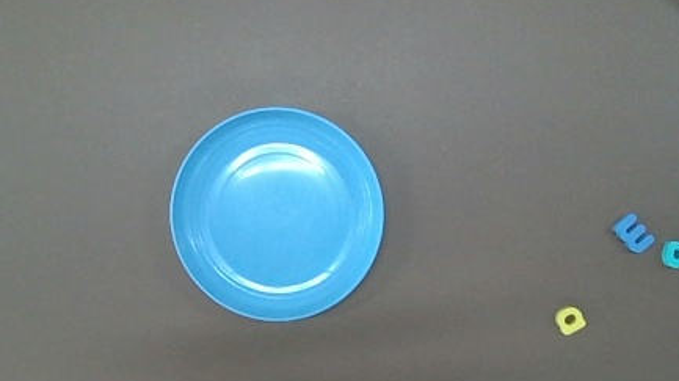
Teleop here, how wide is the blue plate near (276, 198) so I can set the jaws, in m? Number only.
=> 0.196
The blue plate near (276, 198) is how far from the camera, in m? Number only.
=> 0.580
